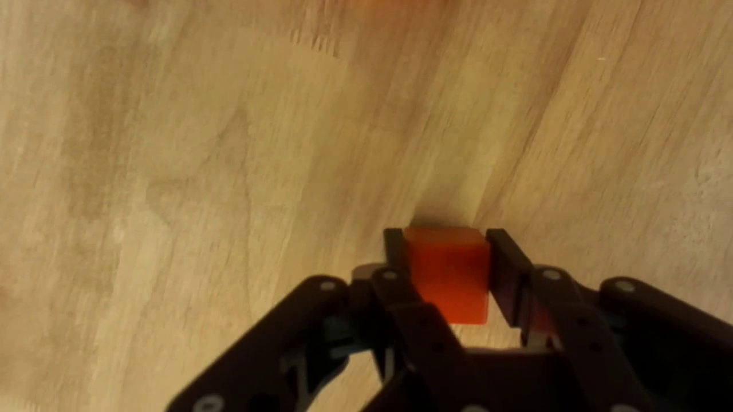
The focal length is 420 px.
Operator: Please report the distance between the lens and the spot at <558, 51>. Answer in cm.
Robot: 17.1
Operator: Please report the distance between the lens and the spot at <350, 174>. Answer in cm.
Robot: 18.7
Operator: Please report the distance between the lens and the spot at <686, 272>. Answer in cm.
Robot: 18.2
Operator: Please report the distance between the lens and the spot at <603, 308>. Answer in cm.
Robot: 11.8
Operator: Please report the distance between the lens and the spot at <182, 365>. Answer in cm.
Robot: 21.2
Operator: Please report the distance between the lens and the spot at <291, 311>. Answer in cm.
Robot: 10.7
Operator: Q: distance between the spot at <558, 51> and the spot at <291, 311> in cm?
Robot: 14.7
